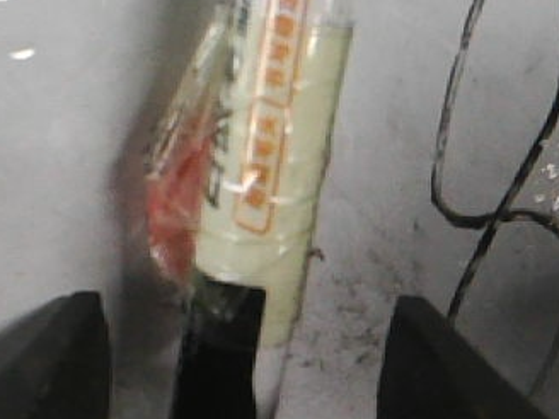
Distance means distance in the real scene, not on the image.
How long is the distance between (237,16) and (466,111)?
0.07 metres

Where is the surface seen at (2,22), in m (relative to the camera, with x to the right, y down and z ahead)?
(-0.035, -0.024, 0.104)

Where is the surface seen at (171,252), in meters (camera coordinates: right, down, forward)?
(-0.016, 0.006, 0.123)

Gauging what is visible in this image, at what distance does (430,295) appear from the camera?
0.17 metres

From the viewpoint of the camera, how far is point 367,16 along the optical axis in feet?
0.46

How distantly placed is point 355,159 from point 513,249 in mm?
54

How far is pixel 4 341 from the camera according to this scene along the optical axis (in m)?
0.12

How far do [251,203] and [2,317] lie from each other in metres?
0.04

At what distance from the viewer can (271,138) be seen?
0.11m

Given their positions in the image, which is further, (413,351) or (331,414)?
(331,414)

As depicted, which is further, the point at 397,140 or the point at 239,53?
the point at 397,140

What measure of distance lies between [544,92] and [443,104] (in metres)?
0.03

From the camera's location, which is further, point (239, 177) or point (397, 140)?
point (397, 140)

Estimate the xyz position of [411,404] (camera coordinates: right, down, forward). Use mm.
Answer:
(17, 24, 111)

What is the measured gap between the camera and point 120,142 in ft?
0.39

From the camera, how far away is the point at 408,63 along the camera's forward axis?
14.8cm

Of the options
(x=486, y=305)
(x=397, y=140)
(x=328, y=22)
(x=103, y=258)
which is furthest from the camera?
(x=486, y=305)

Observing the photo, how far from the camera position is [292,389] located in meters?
0.16

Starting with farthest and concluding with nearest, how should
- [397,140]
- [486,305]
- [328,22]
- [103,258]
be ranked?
[486,305], [397,140], [103,258], [328,22]

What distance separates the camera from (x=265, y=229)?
110 mm

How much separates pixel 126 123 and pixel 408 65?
0.06 m

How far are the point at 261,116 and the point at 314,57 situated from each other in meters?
0.01

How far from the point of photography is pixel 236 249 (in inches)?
4.34
